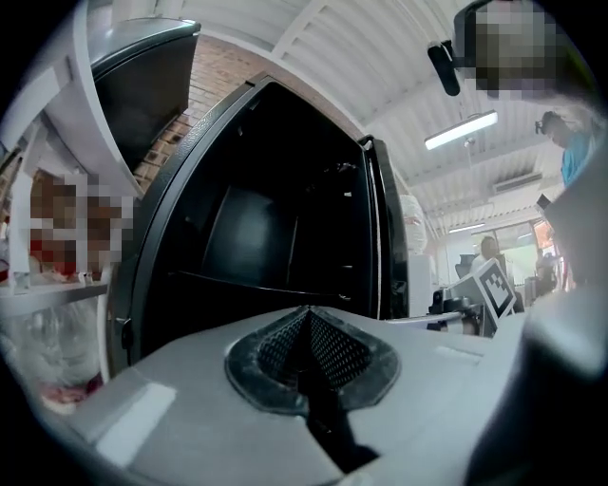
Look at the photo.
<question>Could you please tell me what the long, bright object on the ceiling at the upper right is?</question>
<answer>A fluorescent-style light fixture</answer>
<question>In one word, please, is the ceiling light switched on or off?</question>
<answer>On</answer>
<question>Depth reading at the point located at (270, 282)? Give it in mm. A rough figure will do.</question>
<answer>463</answer>
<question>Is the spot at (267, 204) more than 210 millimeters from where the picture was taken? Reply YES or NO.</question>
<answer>YES</answer>
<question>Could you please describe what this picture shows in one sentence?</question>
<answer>A fisheye view from a gripper shows an open, empty black box-like compartment in front of a brick wall, with a white ceiling above and people in the background on the right.</answer>
